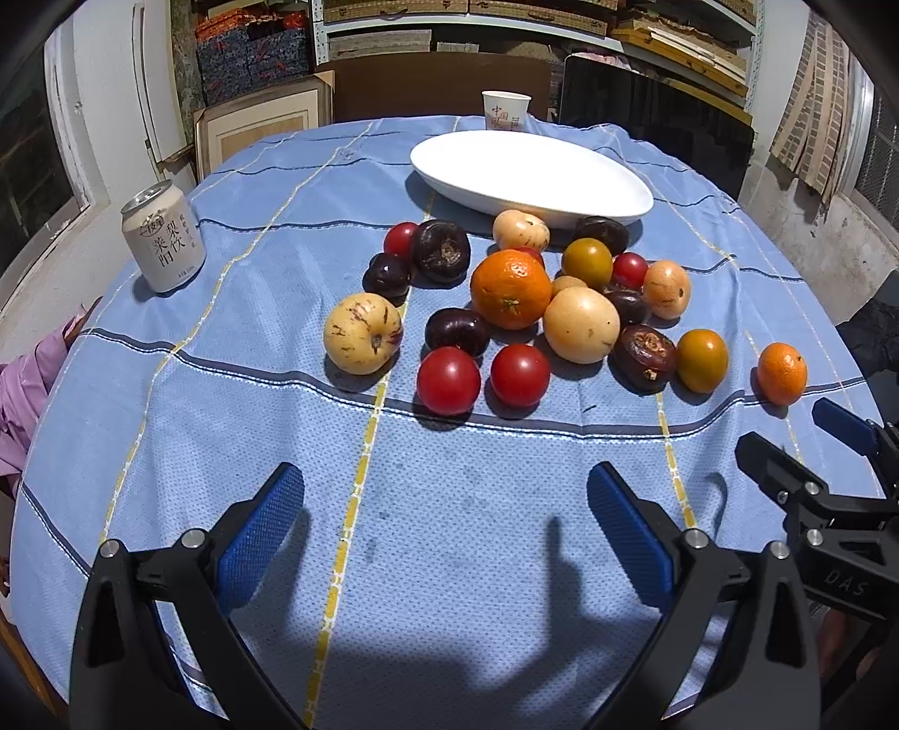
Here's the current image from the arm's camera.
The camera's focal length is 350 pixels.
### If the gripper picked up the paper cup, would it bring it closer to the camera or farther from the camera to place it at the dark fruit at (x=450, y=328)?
Closer.

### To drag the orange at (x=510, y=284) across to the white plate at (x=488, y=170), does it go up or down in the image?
Up.

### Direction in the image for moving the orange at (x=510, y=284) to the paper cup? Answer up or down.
Up.

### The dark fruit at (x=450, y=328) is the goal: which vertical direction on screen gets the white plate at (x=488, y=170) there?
Down.

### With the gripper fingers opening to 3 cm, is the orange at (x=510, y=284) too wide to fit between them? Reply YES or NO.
YES.

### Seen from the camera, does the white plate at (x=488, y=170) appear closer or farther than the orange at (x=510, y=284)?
Farther.

